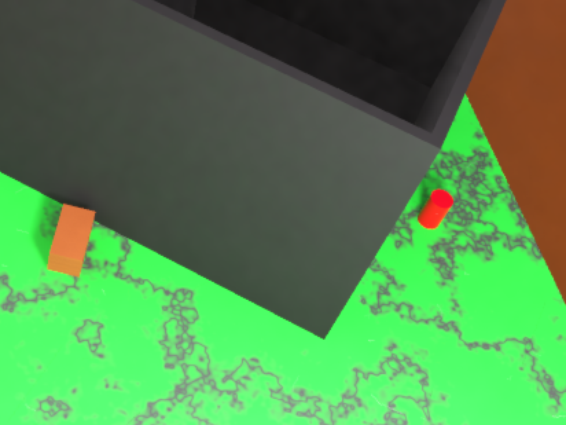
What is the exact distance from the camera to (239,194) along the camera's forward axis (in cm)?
69.4

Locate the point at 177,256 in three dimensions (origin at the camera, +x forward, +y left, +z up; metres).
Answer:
(0.768, 0.077, -0.032)

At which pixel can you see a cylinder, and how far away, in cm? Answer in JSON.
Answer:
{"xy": [434, 209], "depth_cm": 84.2}

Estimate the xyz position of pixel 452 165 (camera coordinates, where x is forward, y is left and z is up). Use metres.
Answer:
(0.909, -0.142, 0.039)

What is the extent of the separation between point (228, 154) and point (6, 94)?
16.9cm

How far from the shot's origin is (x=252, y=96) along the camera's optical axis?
627mm

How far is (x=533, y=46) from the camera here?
7.147 ft

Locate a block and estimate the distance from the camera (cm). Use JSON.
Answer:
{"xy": [70, 240], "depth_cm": 73.6}

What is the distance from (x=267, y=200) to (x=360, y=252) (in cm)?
6.9

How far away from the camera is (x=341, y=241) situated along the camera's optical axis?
2.257 feet

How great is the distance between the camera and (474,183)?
0.90 metres

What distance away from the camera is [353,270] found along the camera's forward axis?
0.70 metres

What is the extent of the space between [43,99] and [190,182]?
0.12 m

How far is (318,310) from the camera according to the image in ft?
2.46

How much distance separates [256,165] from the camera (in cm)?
66.8
